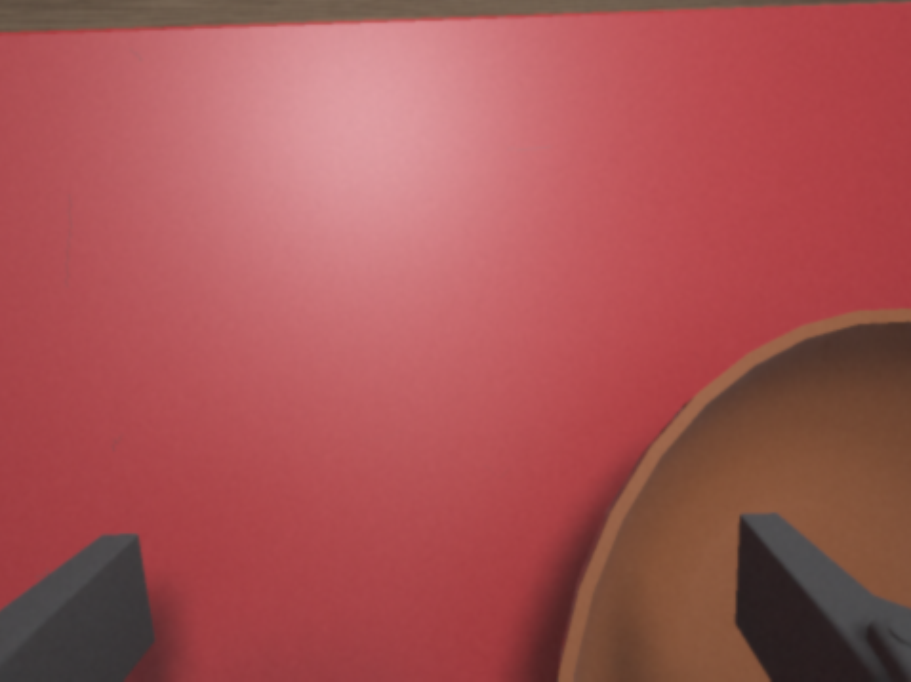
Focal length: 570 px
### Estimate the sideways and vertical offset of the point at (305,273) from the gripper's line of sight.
Slide 3.7 cm left and 4.8 cm up.

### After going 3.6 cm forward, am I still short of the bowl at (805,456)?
yep

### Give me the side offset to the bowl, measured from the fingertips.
Something like 10.2 cm right.

